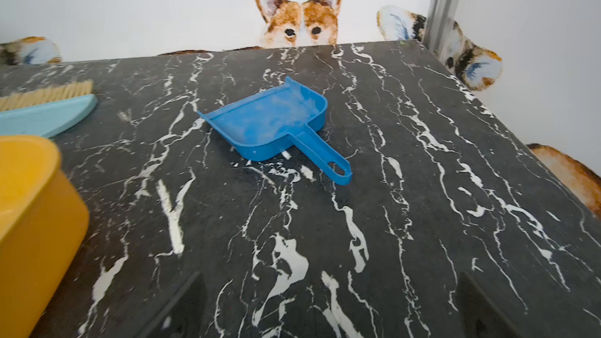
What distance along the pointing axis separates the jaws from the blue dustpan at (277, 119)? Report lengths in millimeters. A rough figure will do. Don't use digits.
Two hundred twenty millimetres.
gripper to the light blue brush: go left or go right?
Left.
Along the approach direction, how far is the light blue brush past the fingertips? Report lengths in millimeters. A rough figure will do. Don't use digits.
Two hundred twenty-four millimetres.
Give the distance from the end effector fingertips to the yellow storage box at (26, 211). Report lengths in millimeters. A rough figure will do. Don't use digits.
One hundred seventy-eight millimetres.
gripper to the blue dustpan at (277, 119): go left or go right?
Left.
